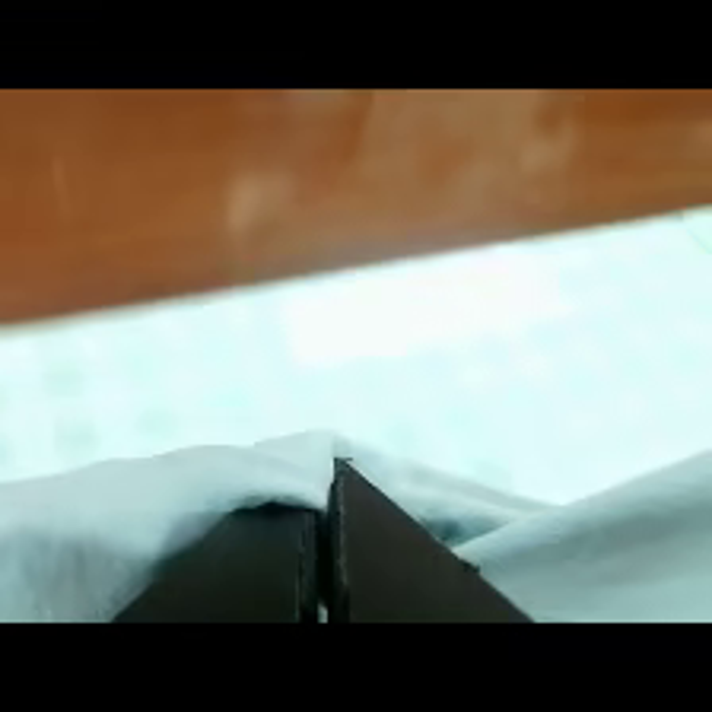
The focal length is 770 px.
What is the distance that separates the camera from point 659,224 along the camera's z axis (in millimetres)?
1051

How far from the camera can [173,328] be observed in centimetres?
81.9

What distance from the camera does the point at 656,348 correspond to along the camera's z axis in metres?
0.910

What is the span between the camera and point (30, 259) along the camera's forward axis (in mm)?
758

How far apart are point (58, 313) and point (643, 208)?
767 mm

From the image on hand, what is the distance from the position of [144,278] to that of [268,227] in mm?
145

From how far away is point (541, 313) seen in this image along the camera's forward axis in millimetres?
916

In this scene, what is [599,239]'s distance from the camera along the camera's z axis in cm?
101.5

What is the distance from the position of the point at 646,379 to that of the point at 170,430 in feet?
1.768

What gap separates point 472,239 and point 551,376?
0.215 meters

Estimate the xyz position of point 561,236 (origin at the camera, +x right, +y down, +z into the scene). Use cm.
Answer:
(30.2, -17.4, 100.8)

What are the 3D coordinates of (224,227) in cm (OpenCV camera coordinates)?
(-11.4, -15.0, 81.2)

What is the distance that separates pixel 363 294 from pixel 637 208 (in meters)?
0.423

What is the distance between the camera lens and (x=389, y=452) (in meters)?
0.768

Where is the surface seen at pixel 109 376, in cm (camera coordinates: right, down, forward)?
(-22.4, 0.8, 76.9)

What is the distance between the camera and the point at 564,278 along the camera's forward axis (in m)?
0.959

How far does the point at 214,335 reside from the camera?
82.2 cm

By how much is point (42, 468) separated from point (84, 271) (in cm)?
21.5
